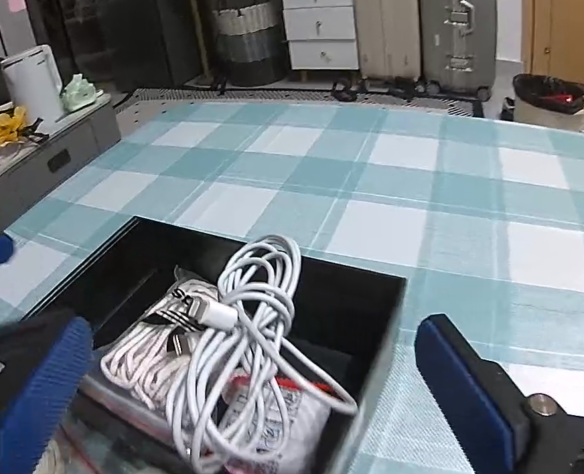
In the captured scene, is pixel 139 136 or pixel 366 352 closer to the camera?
pixel 366 352

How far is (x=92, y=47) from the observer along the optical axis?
2.572 metres

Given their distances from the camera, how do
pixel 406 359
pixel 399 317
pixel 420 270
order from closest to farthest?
pixel 399 317
pixel 406 359
pixel 420 270

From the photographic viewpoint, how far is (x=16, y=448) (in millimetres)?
60

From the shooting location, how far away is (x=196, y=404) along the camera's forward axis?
0.403 ft

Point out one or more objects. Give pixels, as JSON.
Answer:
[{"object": "small red-printed packet", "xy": [275, 420]}]

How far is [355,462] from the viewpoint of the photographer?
200mm

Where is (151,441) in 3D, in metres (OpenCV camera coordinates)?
(-0.053, 0.082, 0.142)

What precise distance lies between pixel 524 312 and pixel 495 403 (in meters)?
0.231

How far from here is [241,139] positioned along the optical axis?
1.780 feet

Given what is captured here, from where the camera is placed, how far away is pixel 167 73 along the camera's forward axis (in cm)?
232.4

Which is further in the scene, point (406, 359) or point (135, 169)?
point (135, 169)

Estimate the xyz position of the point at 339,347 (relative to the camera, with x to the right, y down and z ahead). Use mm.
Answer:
(30, 69, 249)

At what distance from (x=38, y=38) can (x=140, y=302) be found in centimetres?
358.7

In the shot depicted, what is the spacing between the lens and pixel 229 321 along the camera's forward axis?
15.4 cm

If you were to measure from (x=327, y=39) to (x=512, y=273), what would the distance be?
1938mm

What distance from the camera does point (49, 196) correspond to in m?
0.472

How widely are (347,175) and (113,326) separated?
28.8cm
